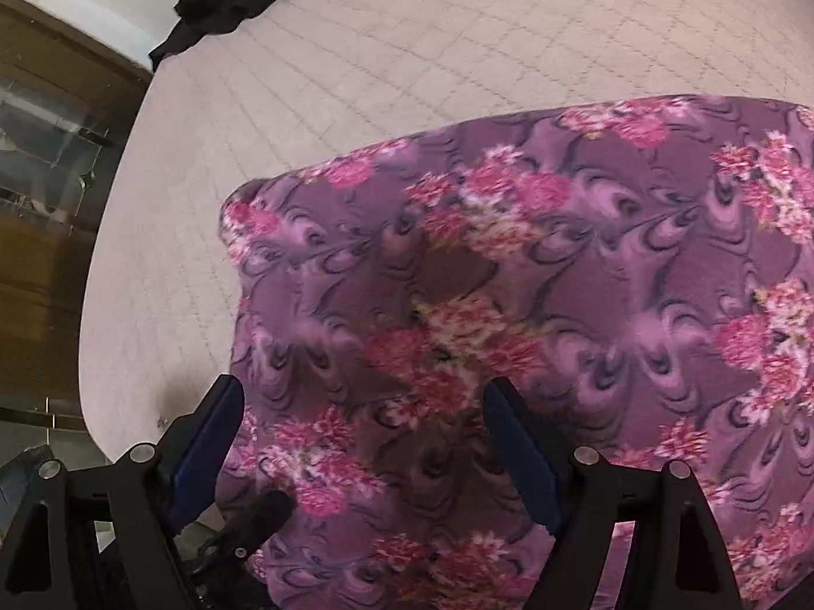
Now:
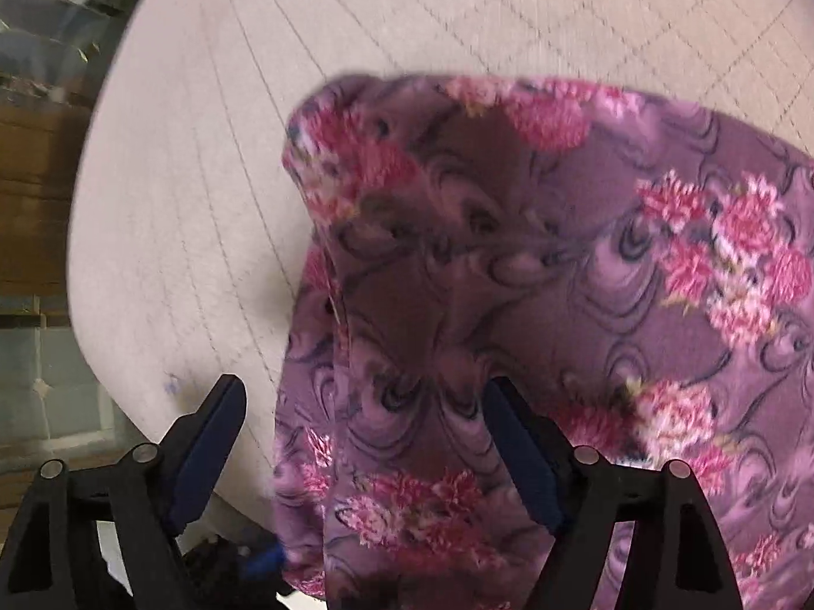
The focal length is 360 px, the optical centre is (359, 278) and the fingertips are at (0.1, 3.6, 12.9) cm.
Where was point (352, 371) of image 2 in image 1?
[257, 351]
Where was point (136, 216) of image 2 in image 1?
[137, 304]
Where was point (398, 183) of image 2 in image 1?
[269, 230]
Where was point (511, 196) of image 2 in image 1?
[331, 221]
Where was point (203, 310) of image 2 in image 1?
[184, 356]
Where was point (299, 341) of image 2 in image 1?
[237, 349]
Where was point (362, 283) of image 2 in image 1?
[255, 292]
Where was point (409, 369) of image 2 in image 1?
[282, 336]
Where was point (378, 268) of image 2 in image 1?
[260, 280]
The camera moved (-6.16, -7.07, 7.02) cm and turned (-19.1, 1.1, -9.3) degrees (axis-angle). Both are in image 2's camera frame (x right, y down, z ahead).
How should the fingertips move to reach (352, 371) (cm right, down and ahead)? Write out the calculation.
In image 1: (257, 351)
Lens distortion: small
Corrected for the turn = (257, 351) rotated by (19.1, -1.1, 9.3) degrees = (249, 212)
Parallax in y = 212 − 371 = -159 px
Pixels from centre = 212 − 278 = -66 px
Depth = (focal length × move down − pixels from centre × move ahead) / parallax = (360 × (-7.07) − (-66) × 7.02) / (-159) = (-2545.2 − (-463.32)) / (-159) = -2081.88 / (-159) = 13.1 cm
Right of the camera = (x − centre x) × depth / focal length = (352 − 359) × 13.1 / 360 = -0.3 cm
Down from the camera = (y − centre y) × depth / focal length = (371 − 278) × 13.1 / 360 = 3.4 cm
From the fingertips = (right, down, depth) − fingertips = (-0.3, 3.4, 13.1) − (0.1, 3.6, 12.9) = (-0.4, -0.2, 0.2) cm
Between the fingers? yes
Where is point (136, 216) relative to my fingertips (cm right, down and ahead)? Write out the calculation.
In image 1: (137, 304)
Lens distortion: too large to triangulate
Depth ≈ 24.3 cm
Right of the camera ≈ -17.7 cm
Down from the camera ≈ -4.9 cm
From the fingertips = (right, down, depth) − fingertips = (-17.7, -4.9, 24.3) − (0.1, 3.6, 12.9) = (-17.8, -8.5, 11.4) cm
Between the fingers? no
